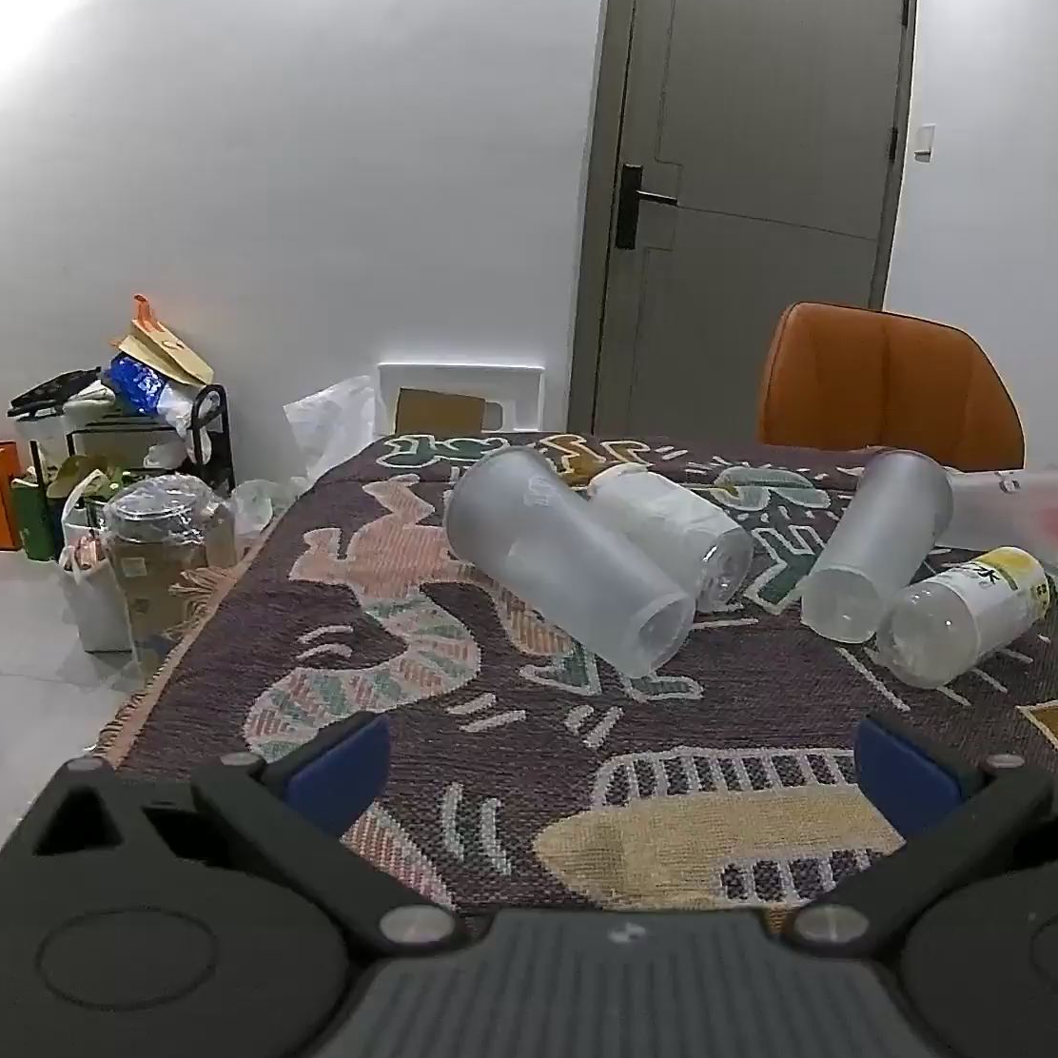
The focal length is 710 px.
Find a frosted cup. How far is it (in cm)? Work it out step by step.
Location: (514, 520)
Edges: (462, 475), (674, 652)
Size in the image = sqrt((674 - 462)**2 + (652 - 475)**2) = 276 px
Real size ~ 16.1 cm
Distance from the camera = focal length * real size / size in the image = 710 * 16.1 / 276 = 41.4 cm
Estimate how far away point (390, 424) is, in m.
1.793
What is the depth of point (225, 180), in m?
1.459
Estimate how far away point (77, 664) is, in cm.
129.9
